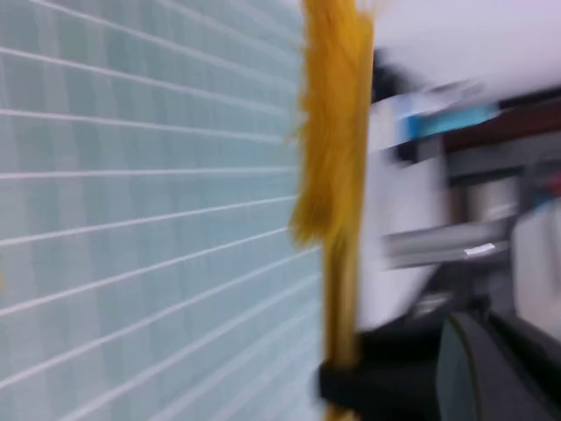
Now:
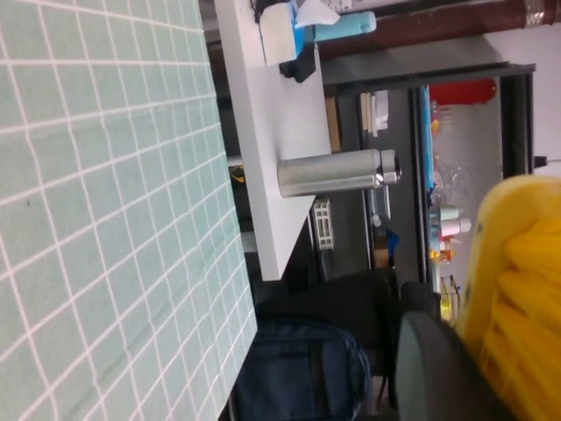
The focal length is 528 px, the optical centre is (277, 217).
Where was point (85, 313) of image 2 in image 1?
[207, 310]
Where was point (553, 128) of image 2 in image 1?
out of view
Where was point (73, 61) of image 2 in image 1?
[208, 134]
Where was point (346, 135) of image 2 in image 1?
hidden
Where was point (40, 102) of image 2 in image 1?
[186, 158]
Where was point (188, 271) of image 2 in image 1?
[288, 305]
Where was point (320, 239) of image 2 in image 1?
hidden
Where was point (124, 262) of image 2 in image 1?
[237, 282]
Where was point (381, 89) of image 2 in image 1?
[494, 180]
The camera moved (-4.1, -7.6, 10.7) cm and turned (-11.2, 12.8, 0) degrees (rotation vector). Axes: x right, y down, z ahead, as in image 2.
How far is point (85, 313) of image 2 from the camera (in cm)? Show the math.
In image 1: (207, 310)
Lens distortion: small
Without the rotation = (207, 310) rotated by (11.2, -12.8, 0) degrees = (83, 208)
Shift in y = 208 - 313 = -105 px
Pixels from centre = 208 - 217 = -9 px
Depth = (focal length · move down - pixels from centre · move ahead) / shift = (528 · (-7.6) - (-9) · 10.7) / (-105) = (-4012.8 - (-96.3)) / (-105) = -3916.5 / (-105) = 37.3 cm
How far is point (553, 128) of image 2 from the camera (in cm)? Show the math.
In image 1: out of view, so can't triangulate
Depth by eye ≈ 258.9 cm
